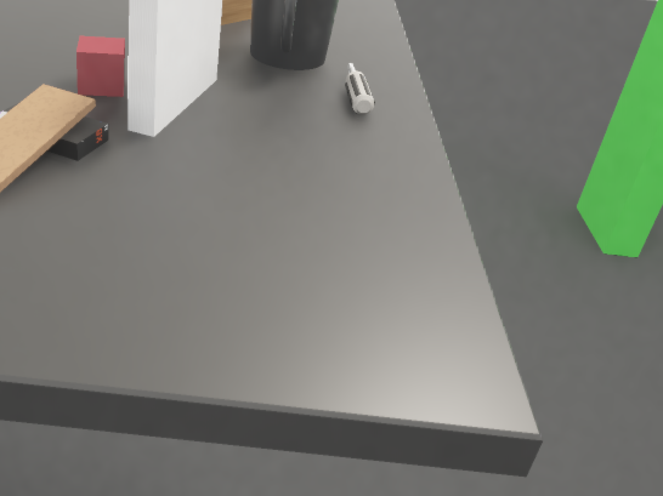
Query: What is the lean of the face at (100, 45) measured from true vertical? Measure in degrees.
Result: 90
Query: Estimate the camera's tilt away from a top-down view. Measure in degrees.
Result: 56
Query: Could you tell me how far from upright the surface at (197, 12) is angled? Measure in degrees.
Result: 0
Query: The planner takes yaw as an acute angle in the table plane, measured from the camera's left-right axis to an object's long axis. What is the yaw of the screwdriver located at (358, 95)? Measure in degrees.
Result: 84
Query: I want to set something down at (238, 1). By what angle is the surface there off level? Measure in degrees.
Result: 90
